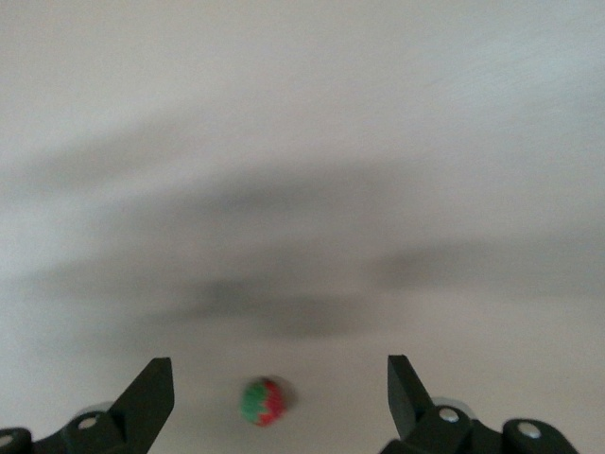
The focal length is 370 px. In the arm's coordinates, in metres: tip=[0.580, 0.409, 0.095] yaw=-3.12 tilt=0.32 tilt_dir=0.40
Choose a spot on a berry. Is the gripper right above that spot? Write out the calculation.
Berry: at (264, 401)
Going straight down, the gripper lands at: (328, 283)
Gap right in the picture ≈ -0.046 m
Gap up in the picture ≈ -0.094 m
Picture right, in the arm's axes = (cos(yaw), sin(yaw)) = (cos(-3.12), sin(-3.12)) = (-1.000, -0.022)
Picture up, in the arm's axes = (-sin(yaw), cos(yaw)) = (0.022, -1.000)
Move = gap right × picture right + gap up × picture up = -0.046 × (-1.000, -0.022) + (-0.094) × (0.022, -1.000) = (0.044, 0.095) m
New position = tip + move = (0.580, 0.409) + (0.044, 0.095) = (0.624, 0.504) m
Length of the move = √(0.044² + 0.095²) = 0.105 m
Lined up (within 0.02 m)? 0.105 ≥ 0.02, so no
